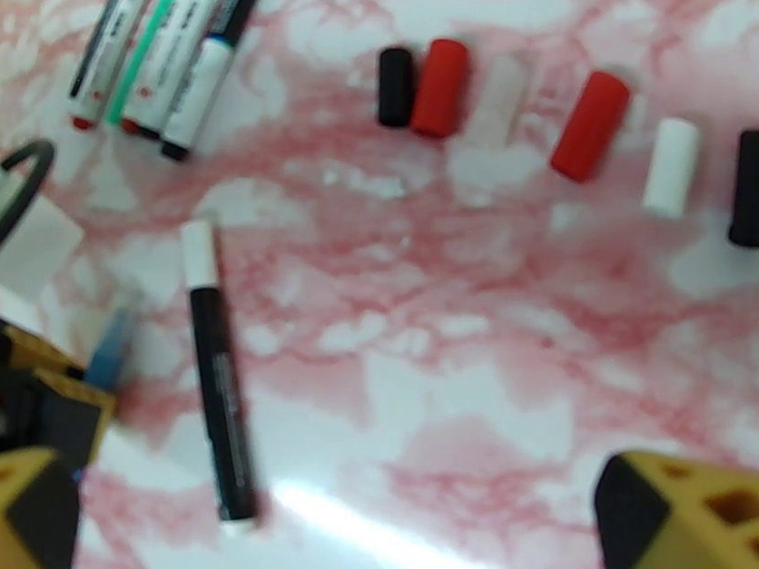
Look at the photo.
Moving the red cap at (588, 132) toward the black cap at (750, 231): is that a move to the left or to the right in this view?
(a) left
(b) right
b
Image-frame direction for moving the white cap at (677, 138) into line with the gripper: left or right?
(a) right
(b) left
b
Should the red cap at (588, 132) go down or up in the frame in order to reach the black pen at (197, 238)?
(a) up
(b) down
b
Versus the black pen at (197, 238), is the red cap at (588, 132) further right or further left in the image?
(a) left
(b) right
b
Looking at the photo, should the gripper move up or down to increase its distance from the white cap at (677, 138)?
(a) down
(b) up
a
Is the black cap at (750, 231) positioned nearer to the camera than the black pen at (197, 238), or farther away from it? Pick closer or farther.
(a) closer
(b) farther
a
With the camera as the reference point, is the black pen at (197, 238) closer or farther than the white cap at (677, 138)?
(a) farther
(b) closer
a
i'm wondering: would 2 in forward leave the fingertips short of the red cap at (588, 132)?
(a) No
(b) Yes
b
